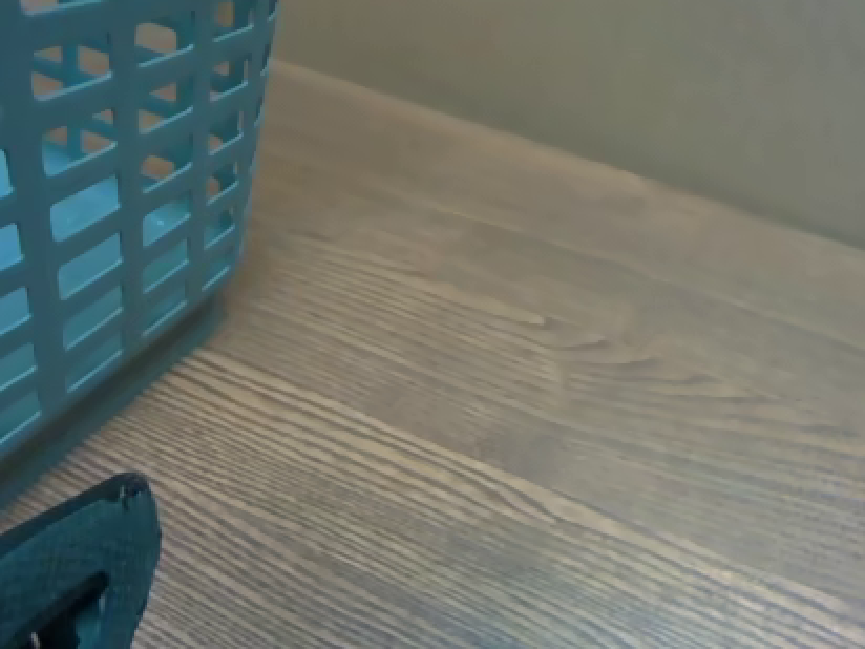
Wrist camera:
### Needed: the hand-frame displacement taking the fingertips to the basket at [53, 17].
115 mm left / 55 mm up / 112 mm forward

